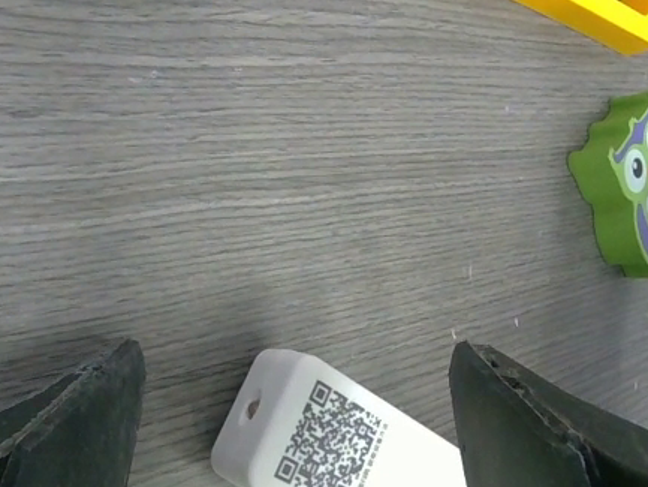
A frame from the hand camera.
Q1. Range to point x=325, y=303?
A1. Around 18.7 cm

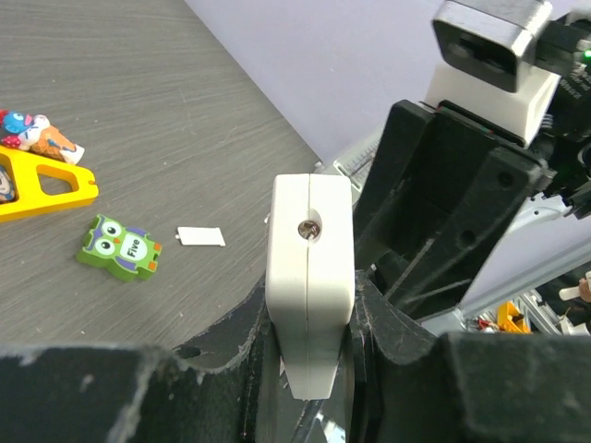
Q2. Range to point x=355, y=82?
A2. Around 79.3 cm

